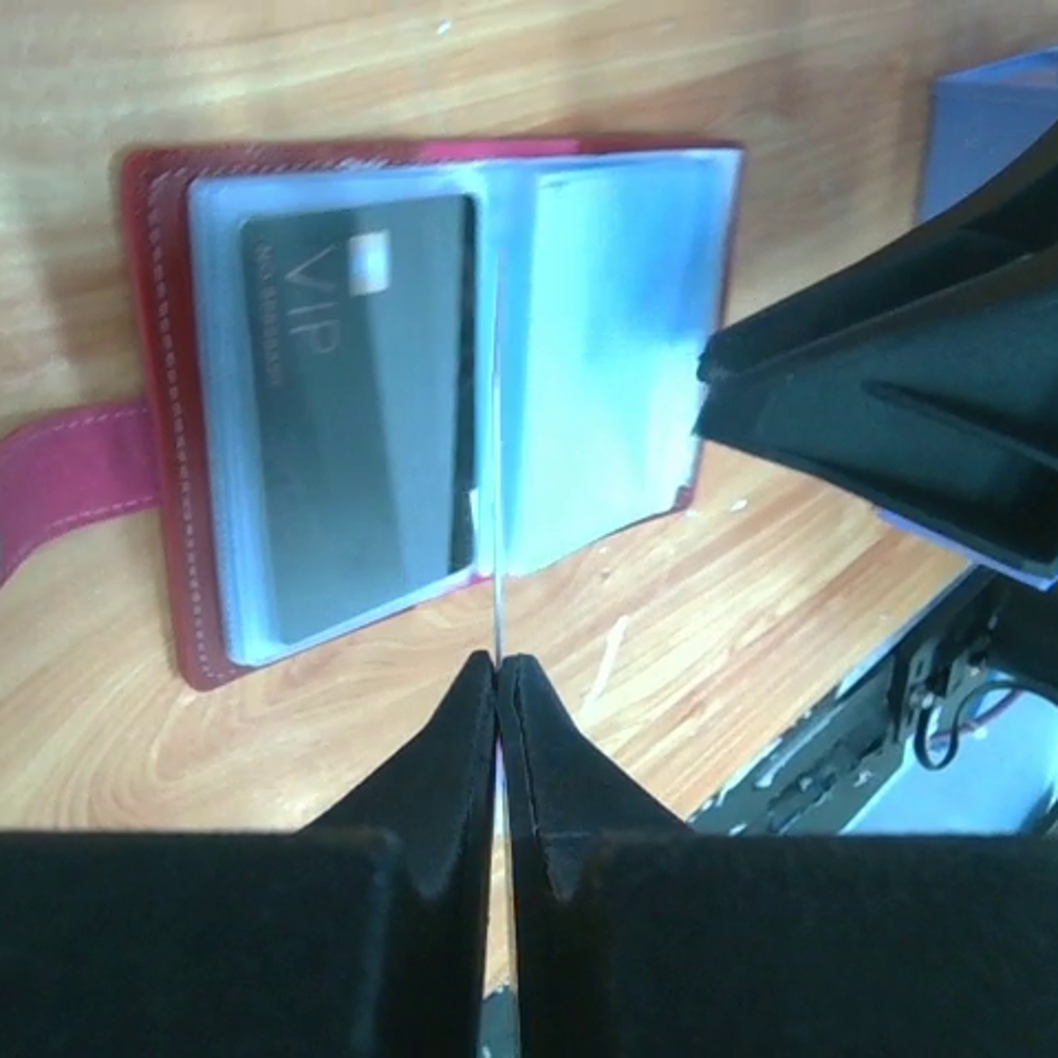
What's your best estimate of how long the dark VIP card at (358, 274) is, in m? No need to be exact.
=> 0.08 m
